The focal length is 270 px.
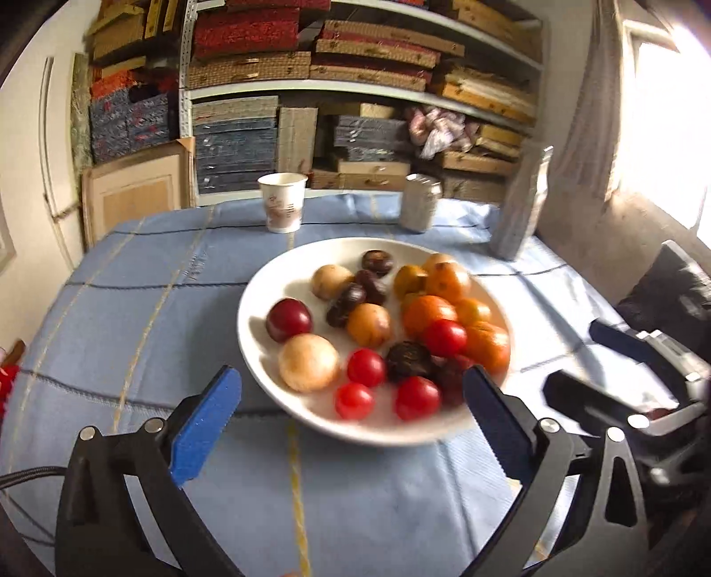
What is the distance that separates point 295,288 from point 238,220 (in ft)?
0.795

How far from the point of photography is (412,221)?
17.38 inches

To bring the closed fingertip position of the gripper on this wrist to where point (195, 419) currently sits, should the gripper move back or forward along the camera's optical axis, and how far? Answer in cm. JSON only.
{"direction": "back", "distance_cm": 6.0}

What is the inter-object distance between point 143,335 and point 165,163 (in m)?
1.066

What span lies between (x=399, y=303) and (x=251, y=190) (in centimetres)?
114.4

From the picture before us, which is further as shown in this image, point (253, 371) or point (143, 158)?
point (143, 158)

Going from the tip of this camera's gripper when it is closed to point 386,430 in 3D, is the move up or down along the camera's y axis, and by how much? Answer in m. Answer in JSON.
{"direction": "down", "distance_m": 0.057}

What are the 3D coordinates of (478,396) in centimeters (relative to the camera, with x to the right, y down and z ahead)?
(5.0, 4.1, 9.5)

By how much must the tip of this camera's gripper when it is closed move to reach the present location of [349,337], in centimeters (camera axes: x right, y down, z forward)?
(-0.1, 0.6, 11.3)

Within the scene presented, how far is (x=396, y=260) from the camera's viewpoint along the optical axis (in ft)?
1.098

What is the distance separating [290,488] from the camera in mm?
142

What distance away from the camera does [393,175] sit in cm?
124.2

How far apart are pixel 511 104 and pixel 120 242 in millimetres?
1714

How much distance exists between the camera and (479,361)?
0.645 feet

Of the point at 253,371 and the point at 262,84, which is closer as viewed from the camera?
the point at 253,371

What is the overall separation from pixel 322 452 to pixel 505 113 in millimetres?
1607

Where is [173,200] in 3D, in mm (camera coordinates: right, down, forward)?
(-777, -403, 957)

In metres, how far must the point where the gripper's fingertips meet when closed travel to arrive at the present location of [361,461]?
0.088

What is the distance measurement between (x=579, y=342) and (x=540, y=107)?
1.643 m

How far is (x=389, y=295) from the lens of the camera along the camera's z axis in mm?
298

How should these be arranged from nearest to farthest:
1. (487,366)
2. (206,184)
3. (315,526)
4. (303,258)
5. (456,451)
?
(315,526) < (456,451) < (487,366) < (303,258) < (206,184)

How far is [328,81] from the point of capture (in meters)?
0.911

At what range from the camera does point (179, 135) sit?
0.919 metres

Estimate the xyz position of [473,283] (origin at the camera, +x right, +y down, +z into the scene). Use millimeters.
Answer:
(139, -10, 290)

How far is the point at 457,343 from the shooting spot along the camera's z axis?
7.82 inches

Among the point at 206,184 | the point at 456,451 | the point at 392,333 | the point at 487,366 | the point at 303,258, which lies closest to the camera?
the point at 456,451

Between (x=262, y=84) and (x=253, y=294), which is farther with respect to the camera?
(x=262, y=84)
